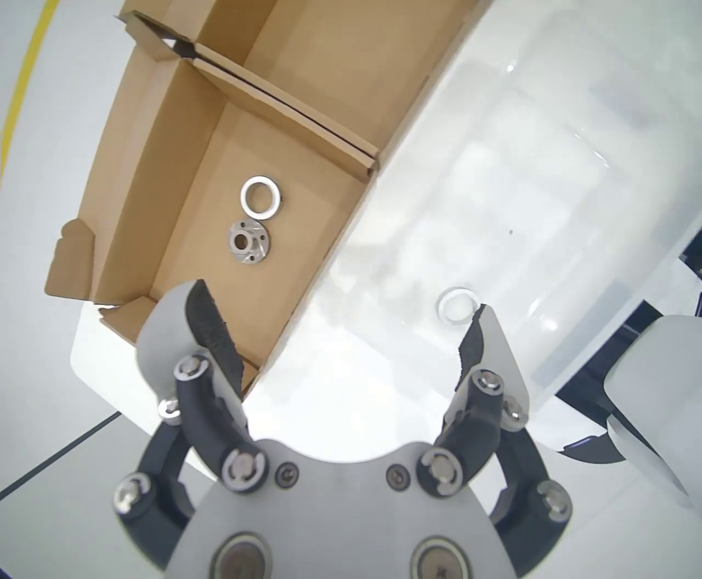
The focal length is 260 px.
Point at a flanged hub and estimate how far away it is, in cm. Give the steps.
Position in the image: (250, 241)
Endpoints: (249, 219), (249, 264)
Span in pixels = 264 - 219 = 45 px
Physical span ≈ 5.5 cm
Depth = focal length * physical span / span in pixels = 260 * 5.5 / 45 = 31.8 cm
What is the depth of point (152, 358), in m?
0.079
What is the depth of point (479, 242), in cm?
29.1
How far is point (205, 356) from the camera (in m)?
0.081
